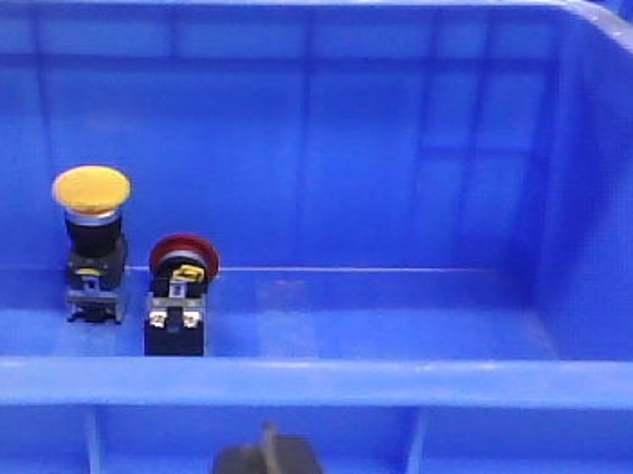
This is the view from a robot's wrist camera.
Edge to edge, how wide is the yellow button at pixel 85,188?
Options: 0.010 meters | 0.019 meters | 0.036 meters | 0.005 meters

0.036 meters

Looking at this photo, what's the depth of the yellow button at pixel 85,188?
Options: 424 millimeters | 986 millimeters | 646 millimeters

424 millimeters

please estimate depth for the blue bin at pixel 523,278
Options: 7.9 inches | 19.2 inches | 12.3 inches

19.2 inches

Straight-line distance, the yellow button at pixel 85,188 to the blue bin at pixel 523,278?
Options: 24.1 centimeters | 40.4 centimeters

24.1 centimeters

